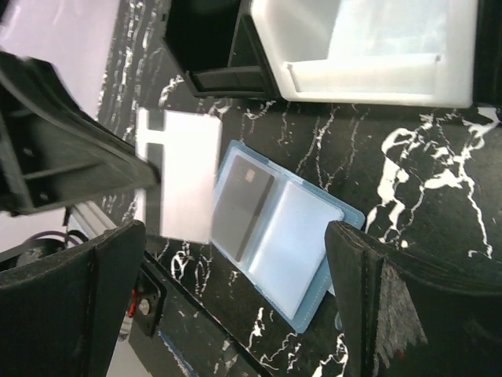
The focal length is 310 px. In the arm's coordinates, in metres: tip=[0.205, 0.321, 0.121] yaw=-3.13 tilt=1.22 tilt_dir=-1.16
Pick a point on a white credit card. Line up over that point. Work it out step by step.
White credit card: at (180, 141)
Where the gripper would land: (342, 230)
Error right in the image ≈ -0.054 m
Error up in the image ≈ 0.056 m
Image right, in the arm's axes = (cos(yaw), sin(yaw)) = (cos(-3.13), sin(-3.13)) = (-1.000, -0.012)
Image up, in the arm's axes = (-sin(yaw), cos(yaw)) = (0.012, -1.000)
Move = error right × image right + error up × image up = -0.054 × (-1.000, -0.012) + 0.056 × (0.012, -1.000) = (0.055, -0.055) m
Goal = tip + move = (0.205, 0.321) + (0.055, -0.055) = (0.260, 0.266) m
Distance to move = √(0.055² + (-0.055)²) = 0.078 m
Lined up before moving (within 0.02 m)? 0.078 ≥ 0.02, so no
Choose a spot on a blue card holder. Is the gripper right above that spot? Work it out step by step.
Blue card holder: at (272, 216)
Where the gripper would land: (342, 230)
Error right in the image ≈ -0.058 m
Error up in the image ≈ 0.014 m
Image right, in the arm's axes = (cos(yaw), sin(yaw)) = (cos(-3.13), sin(-3.13)) = (-1.000, -0.012)
Image up, in the arm's axes = (-sin(yaw), cos(yaw)) = (0.012, -1.000)
Move = error right × image right + error up × image up = -0.058 × (-1.000, -0.012) + 0.014 × (0.012, -1.000) = (0.058, -0.013) m
Goal = tip + move = (0.205, 0.321) + (0.058, -0.013) = (0.263, 0.308) m
Distance to move = √(0.058² + (-0.013)²) = 0.059 m
Lined up (within 0.02 m)? 0.059 ≥ 0.02, so no
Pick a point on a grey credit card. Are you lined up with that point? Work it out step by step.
Grey credit card: at (248, 184)
Where the gripper would land: (342, 230)
Error right in the image ≈ -0.084 m
Error up in the image ≈ 0.043 m
Image right, in the arm's axes = (cos(yaw), sin(yaw)) = (cos(-3.13), sin(-3.13)) = (-1.000, -0.012)
Image up, in the arm's axes = (-sin(yaw), cos(yaw)) = (0.012, -1.000)
Move = error right × image right + error up × image up = -0.084 × (-1.000, -0.012) + 0.043 × (0.012, -1.000) = (0.085, -0.042) m
Goal = tip + move = (0.205, 0.321) + (0.085, -0.042) = (0.290, 0.279) m
Distance to move = √(0.085² + (-0.042)²) = 0.095 m
Lined up (within 0.02 m)? 0.095 ≥ 0.02, so no
